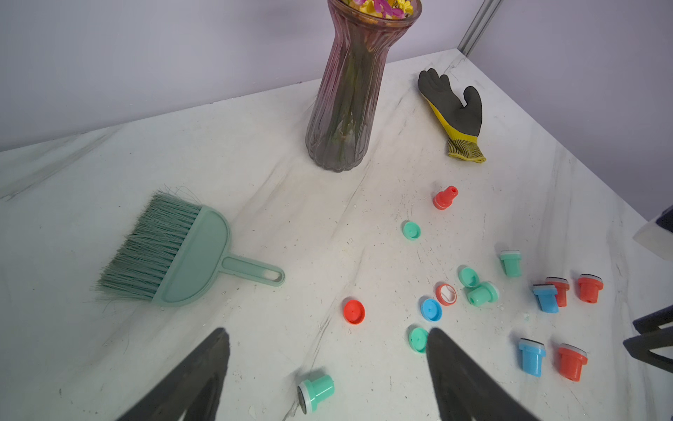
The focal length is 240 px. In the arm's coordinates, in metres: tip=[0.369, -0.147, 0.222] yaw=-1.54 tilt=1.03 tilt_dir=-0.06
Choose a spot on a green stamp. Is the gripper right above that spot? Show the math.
Green stamp: pixel (317, 392)
Where the gripper would land: (304, 356)
Error right in the picture ≈ 0.013 m
Error up in the picture ≈ -0.029 m
Picture right, in the arm's axes = (cos(yaw), sin(yaw)) = (cos(-1.54), sin(-1.54)) = (0.031, -1.000)
Picture up, in the arm's axes = (-sin(yaw), cos(yaw)) = (1.000, 0.031)
Move = error right × picture right + error up × picture up = 0.013 × (0.031, -1.000) + (-0.029) × (1.000, 0.031) = (-0.029, -0.014) m
Target = tip + move = (0.369, -0.147) + (-0.029, -0.014) = (0.340, -0.161) m
Length of the move = √((-0.029)² + (-0.014)²) = 0.032 m
Lined up (within 0.02 m)? 0.032 ≥ 0.02, so no
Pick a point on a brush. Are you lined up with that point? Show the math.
Brush: pixel (189, 254)
Where the gripper would land: (304, 356)
Error right in the picture ≈ -0.146 m
Error up in the picture ≈ 0.100 m
Picture right, in the arm's axes = (cos(yaw), sin(yaw)) = (cos(-1.54), sin(-1.54)) = (0.031, -1.000)
Picture up, in the arm's axes = (-sin(yaw), cos(yaw)) = (1.000, 0.031)
Move = error right × picture right + error up × picture up = -0.146 × (0.031, -1.000) + 0.100 × (1.000, 0.031) = (0.095, 0.149) m
Target = tip + move = (0.369, -0.147) + (0.095, 0.149) = (0.464, 0.002) m
Length of the move = √(0.095² + 0.149²) = 0.177 m
Lined up (within 0.02 m)? 0.177 ≥ 0.02, so no
